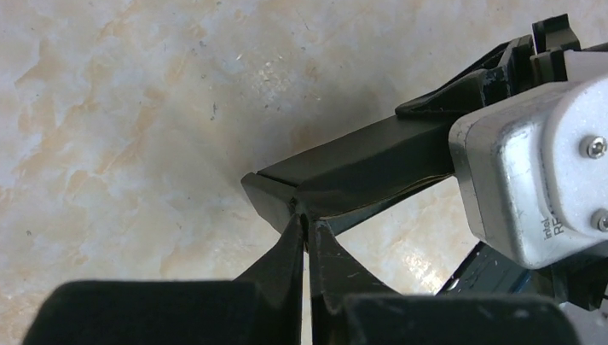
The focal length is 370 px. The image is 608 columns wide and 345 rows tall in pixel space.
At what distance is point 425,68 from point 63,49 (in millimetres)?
244

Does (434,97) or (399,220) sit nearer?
(434,97)

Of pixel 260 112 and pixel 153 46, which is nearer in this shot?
pixel 153 46

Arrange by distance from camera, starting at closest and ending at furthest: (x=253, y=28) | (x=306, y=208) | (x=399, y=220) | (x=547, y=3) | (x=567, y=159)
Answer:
(x=567, y=159) → (x=306, y=208) → (x=253, y=28) → (x=399, y=220) → (x=547, y=3)

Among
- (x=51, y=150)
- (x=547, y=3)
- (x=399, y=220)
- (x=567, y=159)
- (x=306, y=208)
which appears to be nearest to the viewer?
(x=567, y=159)

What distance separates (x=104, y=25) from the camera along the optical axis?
8.10 inches

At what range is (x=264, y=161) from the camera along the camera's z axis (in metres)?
0.245

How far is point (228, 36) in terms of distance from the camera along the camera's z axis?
232mm

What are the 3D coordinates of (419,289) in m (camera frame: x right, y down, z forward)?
(0.096, 0.096, 0.301)

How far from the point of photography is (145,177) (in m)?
0.218

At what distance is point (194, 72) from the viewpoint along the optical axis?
0.739 feet

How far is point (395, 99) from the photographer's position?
281 millimetres

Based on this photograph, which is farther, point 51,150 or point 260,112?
point 260,112

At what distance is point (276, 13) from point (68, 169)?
0.516ft

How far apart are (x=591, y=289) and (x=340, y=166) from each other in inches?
3.74

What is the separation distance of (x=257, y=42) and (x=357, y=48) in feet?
0.246

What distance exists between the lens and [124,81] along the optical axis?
211 millimetres

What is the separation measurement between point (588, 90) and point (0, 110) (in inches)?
9.74

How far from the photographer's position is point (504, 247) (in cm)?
10.0

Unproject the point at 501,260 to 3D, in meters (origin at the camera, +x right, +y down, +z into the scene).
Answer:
(0.181, 0.081, 0.332)

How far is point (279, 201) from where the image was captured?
16.6cm

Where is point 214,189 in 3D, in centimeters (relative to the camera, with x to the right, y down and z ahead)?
(-5.7, 1.0, 23.4)

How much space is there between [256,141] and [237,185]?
31 millimetres
